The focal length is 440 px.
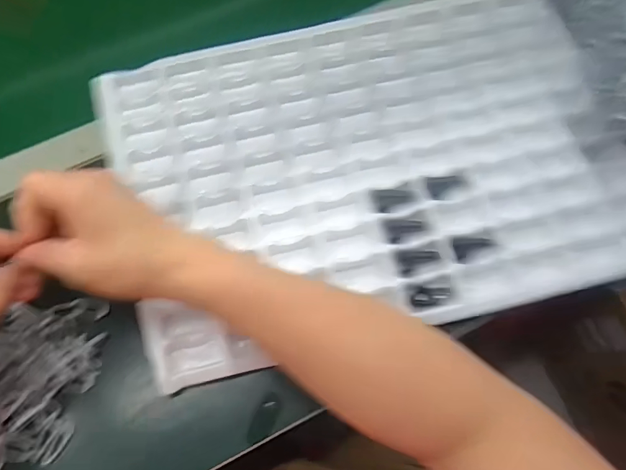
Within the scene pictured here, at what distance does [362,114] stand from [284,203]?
0.124 metres

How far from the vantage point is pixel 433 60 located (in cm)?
48.0

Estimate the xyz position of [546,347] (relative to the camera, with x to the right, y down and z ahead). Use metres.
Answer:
(0.556, 0.275, 1.149)

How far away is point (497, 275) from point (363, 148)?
0.161 m

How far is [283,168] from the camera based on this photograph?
0.421 m

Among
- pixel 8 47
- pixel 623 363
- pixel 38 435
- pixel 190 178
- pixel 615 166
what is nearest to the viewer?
pixel 38 435

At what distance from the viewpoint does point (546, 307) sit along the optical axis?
1.135m

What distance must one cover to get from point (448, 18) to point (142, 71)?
1.047 ft

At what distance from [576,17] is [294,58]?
0.276 meters

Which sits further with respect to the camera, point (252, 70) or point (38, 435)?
point (252, 70)

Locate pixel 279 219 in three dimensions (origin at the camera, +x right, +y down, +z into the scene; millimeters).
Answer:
(-32, -14, 399)

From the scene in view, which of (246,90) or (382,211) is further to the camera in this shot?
(246,90)

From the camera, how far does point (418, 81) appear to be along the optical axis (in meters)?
0.469

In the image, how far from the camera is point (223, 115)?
44.0 centimetres

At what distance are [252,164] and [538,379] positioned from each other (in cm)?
107.2

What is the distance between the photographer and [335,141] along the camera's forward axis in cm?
43.7

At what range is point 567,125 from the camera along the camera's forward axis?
45.7 cm

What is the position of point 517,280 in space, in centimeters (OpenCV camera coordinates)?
(16.5, 3.8, 39.2)

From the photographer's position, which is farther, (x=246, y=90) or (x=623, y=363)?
(x=623, y=363)

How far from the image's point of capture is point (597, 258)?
0.406m

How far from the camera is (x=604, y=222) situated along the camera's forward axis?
0.425 metres

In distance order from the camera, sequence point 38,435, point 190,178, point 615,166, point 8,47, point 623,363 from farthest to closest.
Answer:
point 623,363, point 8,47, point 615,166, point 190,178, point 38,435

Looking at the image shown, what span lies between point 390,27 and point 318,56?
0.083 metres
